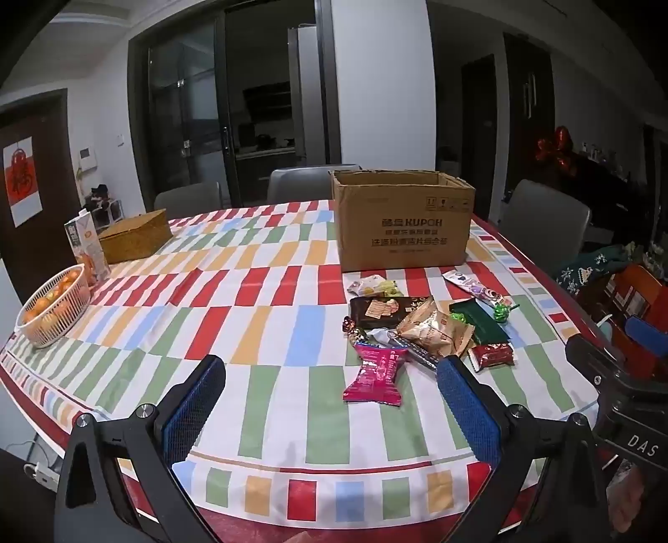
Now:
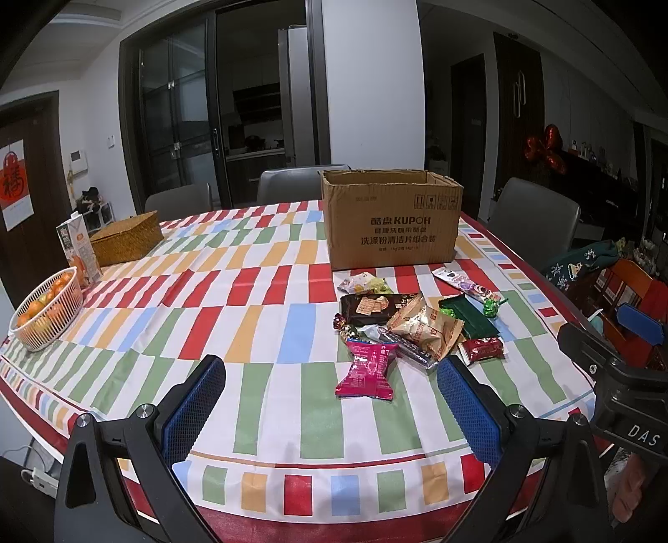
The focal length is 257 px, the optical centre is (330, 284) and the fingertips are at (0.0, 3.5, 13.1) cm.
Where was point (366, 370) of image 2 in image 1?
[374, 375]
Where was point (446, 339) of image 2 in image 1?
[456, 344]
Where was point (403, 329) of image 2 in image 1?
[413, 334]
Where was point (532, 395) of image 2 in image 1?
[541, 403]
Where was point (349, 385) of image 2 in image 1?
[357, 390]
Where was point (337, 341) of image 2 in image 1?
[346, 345]
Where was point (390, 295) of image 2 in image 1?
[400, 298]
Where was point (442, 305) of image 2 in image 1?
[453, 310]
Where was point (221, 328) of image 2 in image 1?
[228, 329]
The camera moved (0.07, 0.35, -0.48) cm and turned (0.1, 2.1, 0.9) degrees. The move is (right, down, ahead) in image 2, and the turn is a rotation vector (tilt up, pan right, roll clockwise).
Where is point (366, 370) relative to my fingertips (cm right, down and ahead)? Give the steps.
In image 1: (374, 375)
Lens distortion: small
Corrected for the turn = (374, 375) rotated by (-0.1, -2.1, -0.9) degrees = (366, 374)
Shift in y = 374 − 370 = 4 px, too small to triangulate
Depth ≈ 23.8 cm
Right of the camera ≈ 3.4 cm
Down from the camera ≈ 8.3 cm
Offset = (right, down, depth) − fingertips = (3.4, 8.3, 23.8) − (0.0, 3.5, 13.1) = (3.4, 4.8, 10.7) cm
Between the fingers? no
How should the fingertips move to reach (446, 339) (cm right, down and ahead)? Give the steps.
In image 1: (456, 344)
Lens distortion: too large to triangulate
Depth ≈ 27.0 cm
Right of the camera ≈ 13.4 cm
Down from the camera ≈ 6.4 cm
Offset = (right, down, depth) − fingertips = (13.4, 6.4, 27.0) − (0.0, 3.5, 13.1) = (13.4, 2.9, 13.9) cm
Between the fingers? no
